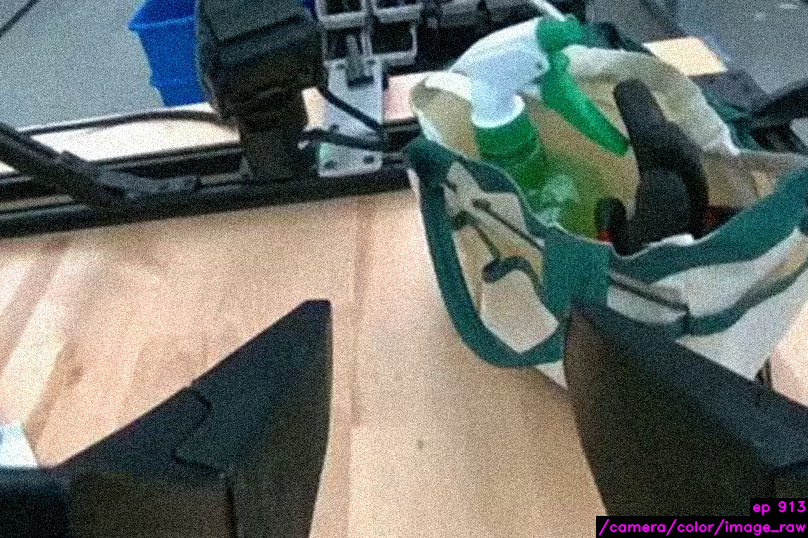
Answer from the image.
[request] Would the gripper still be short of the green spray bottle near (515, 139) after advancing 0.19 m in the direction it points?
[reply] Yes
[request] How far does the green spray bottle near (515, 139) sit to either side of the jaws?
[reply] 0.058 m to the right
